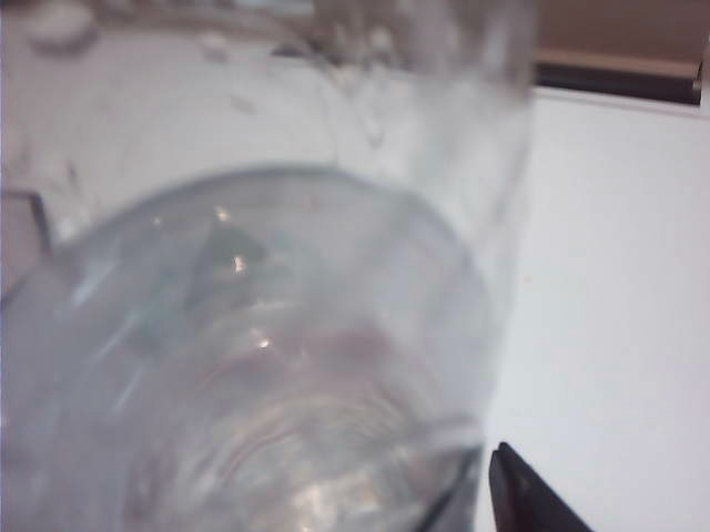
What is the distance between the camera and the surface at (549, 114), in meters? It's about 0.359 meters away.
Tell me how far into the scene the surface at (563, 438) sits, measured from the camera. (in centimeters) About 17.7 centimeters.
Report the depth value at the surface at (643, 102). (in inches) Around 14.2 inches.
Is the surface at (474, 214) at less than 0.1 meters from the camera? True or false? false
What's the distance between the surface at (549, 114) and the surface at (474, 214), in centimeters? Just about 13.0 centimeters.
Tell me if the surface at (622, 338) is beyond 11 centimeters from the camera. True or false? true
